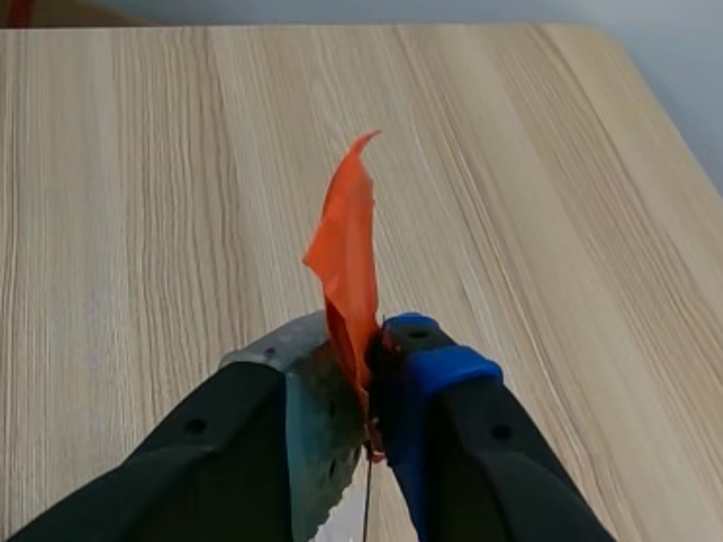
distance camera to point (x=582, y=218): 23.3 inches.
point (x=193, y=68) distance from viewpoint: 25.7 inches.
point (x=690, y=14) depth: 28.4 inches.
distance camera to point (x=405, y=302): 20.5 inches.
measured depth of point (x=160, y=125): 23.8 inches.
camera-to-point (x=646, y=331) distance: 20.7 inches.
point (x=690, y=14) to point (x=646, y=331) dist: 14.6 inches.
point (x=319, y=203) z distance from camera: 22.6 inches.
